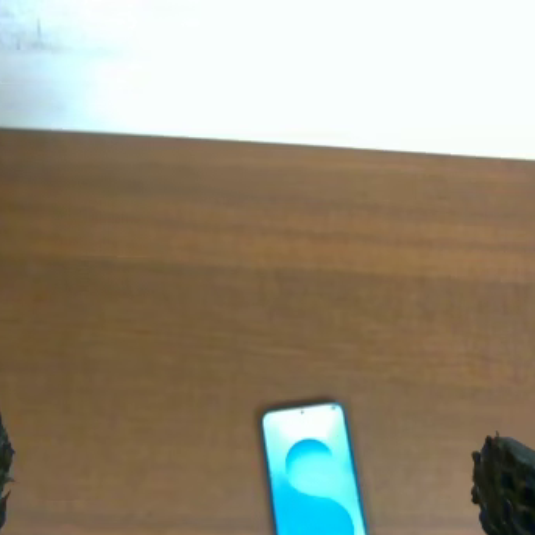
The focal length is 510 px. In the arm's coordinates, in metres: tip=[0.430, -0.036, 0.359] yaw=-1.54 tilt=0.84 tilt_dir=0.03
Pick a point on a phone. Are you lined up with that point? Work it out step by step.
Phone: at (308, 446)
Spot straight below the gripper: (244, 481)
Gap right in the image ~ 0.055 m
Gap up in the image ~ 0.028 m
Image right, in the arm's axes = (cos(yaw), sin(yaw)) = (cos(-1.54), sin(-1.54)) = (0.031, -1.000)
Image up, in the arm's axes = (-sin(yaw), cos(yaw)) = (1.000, 0.031)
Move = gap right * image right + gap up * image up = 0.055 * (0.031, -1.000) + 0.028 * (1.000, 0.031) = (0.030, -0.054) m
New position = tip + move = (0.430, -0.036) + (0.030, -0.054) = (0.460, -0.090) m
Length of the move = sqrt(0.030**2 + (-0.054)**2) = 0.062 m
Lined up (within 0.02 m)? 0.062 >= 0.02, so no
